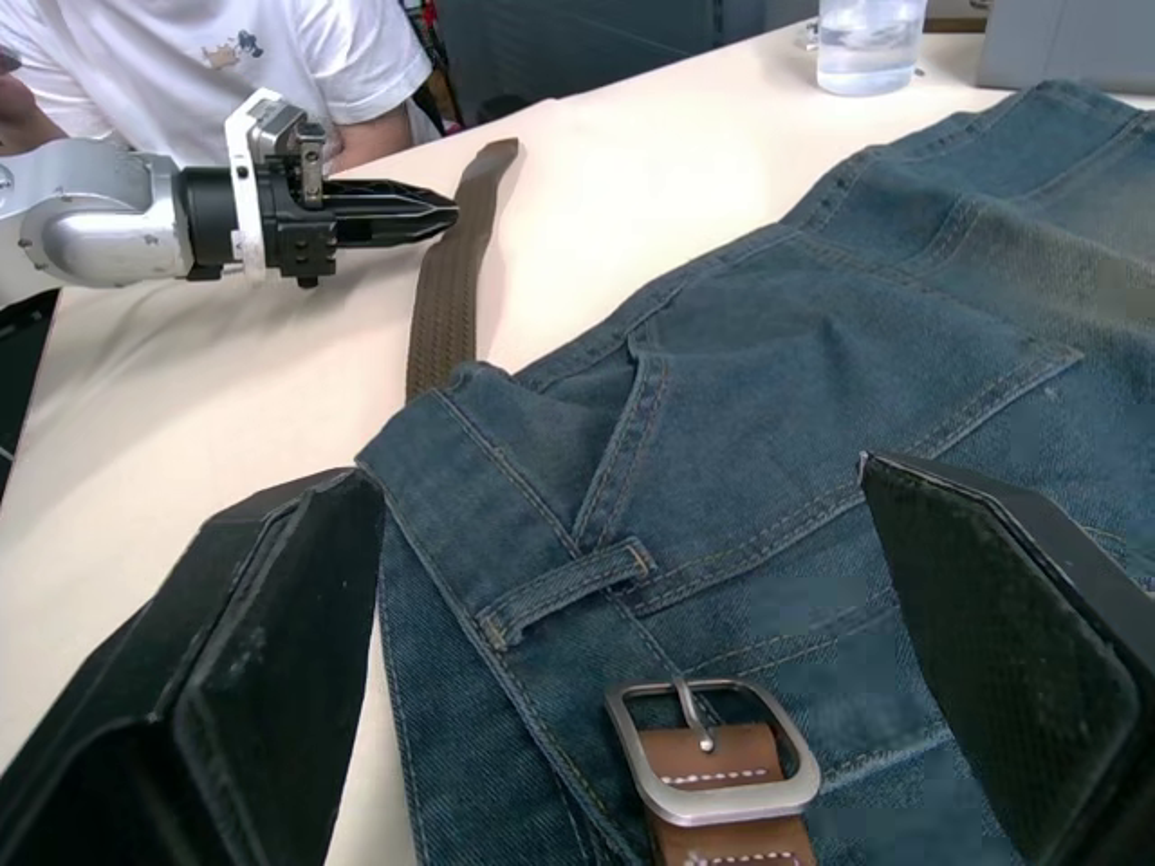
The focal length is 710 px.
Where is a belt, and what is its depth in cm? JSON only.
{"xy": [719, 801], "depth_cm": 14.8}
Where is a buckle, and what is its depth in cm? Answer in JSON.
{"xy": [784, 798], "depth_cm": 14.9}
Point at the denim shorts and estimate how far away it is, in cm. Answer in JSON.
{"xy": [632, 506], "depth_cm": 23.8}
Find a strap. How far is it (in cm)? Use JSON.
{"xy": [443, 332], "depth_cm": 35.1}
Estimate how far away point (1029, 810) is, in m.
0.067
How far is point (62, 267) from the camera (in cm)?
33.3
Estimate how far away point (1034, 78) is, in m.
0.451
